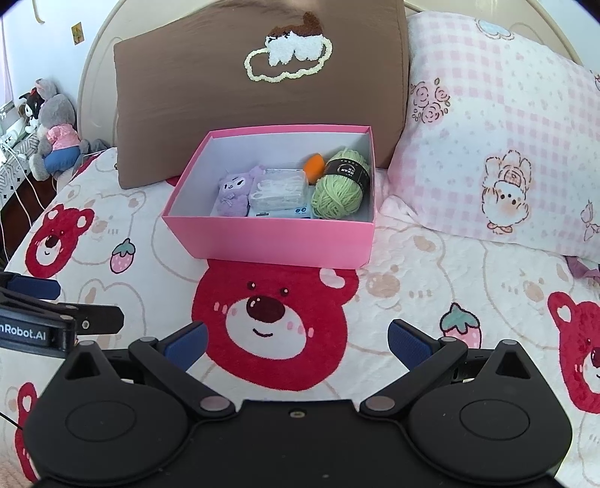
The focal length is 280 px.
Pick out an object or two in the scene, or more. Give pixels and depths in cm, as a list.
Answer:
- pink checked pillow (498, 131): 31.6 cm
- brown cushion (259, 89): 40.3 cm

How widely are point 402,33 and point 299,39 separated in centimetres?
16.4

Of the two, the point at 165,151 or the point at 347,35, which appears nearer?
the point at 347,35

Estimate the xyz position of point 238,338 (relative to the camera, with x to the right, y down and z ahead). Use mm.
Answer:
(-78, 106, 359)

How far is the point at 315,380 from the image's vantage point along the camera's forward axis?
319mm

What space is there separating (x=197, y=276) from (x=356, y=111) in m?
0.366

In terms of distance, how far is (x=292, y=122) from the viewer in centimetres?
42.7

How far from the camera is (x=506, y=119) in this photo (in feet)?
0.994

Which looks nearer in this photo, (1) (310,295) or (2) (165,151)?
(1) (310,295)

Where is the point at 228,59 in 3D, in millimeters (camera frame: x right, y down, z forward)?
(-120, -352, 387)

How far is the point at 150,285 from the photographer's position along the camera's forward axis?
16.49 inches

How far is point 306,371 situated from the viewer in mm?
327

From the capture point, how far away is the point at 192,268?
1.417 feet

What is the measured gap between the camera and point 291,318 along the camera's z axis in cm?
36.6

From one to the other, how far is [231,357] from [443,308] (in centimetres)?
29.5

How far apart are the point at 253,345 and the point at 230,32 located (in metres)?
0.525

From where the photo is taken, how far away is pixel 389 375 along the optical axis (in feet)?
1.015
